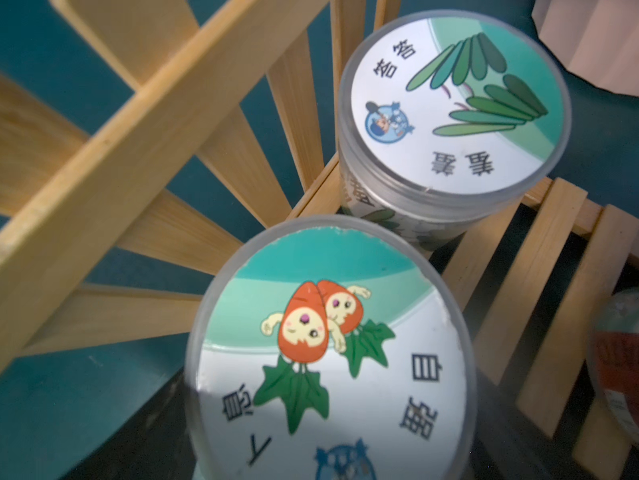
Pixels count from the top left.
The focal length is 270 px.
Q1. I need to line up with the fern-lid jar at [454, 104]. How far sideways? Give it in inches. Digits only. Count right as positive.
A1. +1.9

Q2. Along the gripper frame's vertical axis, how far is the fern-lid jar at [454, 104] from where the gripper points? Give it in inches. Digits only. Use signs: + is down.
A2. -3.2

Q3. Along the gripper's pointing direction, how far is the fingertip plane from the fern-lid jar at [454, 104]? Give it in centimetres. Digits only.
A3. 4.2

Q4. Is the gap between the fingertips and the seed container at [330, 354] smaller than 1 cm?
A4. no

